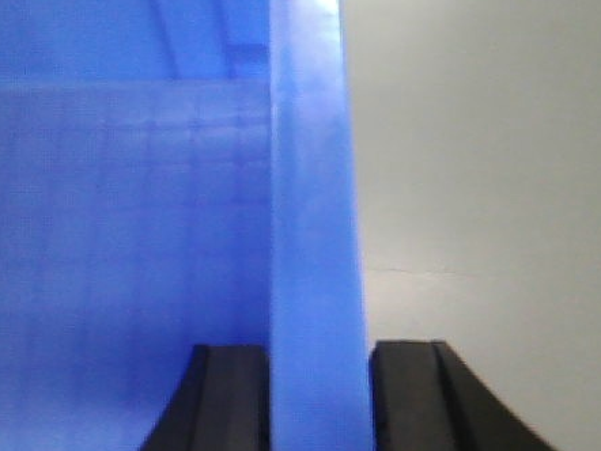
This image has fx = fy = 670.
(1) Which one is deeper in the image, pixel (514,222) or pixel (42,413)?
Solution: Pixel (514,222)
(2) does the camera sit more than 30 inches from pixel (246,82)
Write 1 for yes and 0 for no.
Solution: 0
(3) which one is more distant pixel (3,319) or pixel (443,216)
Solution: Pixel (443,216)
(4) Judging by depth only, is pixel (138,8) nearer to the viewer than pixel (554,401)? Write 1 for yes and 0 for no.
Solution: 1
(5) How far from pixel (554,401) is pixel (443,216)? Give it in inches. Roughly is fine.
Solution: 16 inches
(6) How much is the distance from pixel (246,82) to pixel (3,319)? Give it in inches. Roughly is fine.
Solution: 6 inches
(7) How far are pixel (138,8) and pixel (42,413) from each other? Give it in inches. Roughly is fine.
Solution: 7 inches
